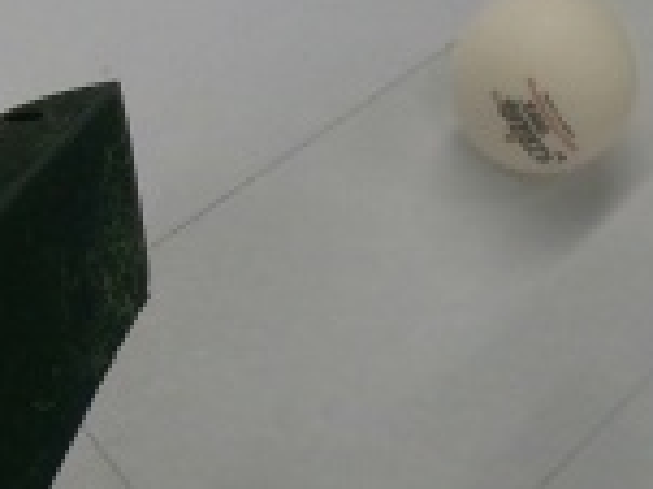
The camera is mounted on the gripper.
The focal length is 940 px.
[INFO] pixel (140, 71) depth beyond pixel (80, 140): 145 millimetres.
[INFO] line length pixel (512, 15) to pixel (309, 426): 91 millimetres.
[INFO] pixel (62, 408) camera depth: 88 millimetres.
[INFO] closer: pixel (309, 426) or pixel (84, 387): Pixel (84, 387).
